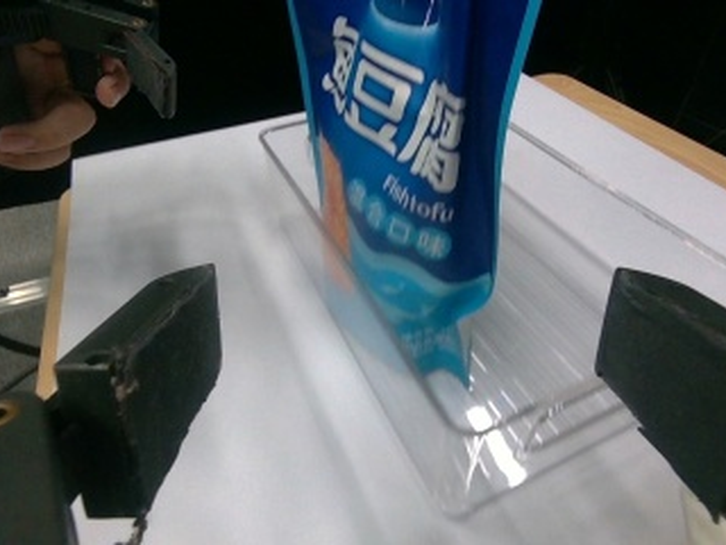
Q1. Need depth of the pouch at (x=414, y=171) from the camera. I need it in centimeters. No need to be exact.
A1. 19 cm

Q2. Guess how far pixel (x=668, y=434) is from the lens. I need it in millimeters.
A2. 79 mm

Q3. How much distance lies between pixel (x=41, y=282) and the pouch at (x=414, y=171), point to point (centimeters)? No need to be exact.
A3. 140 cm

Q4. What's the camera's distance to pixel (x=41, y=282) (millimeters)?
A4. 1288 mm

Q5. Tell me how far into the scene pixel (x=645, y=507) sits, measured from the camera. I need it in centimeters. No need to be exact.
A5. 22 cm

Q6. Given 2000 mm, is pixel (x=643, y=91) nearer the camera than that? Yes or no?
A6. Yes

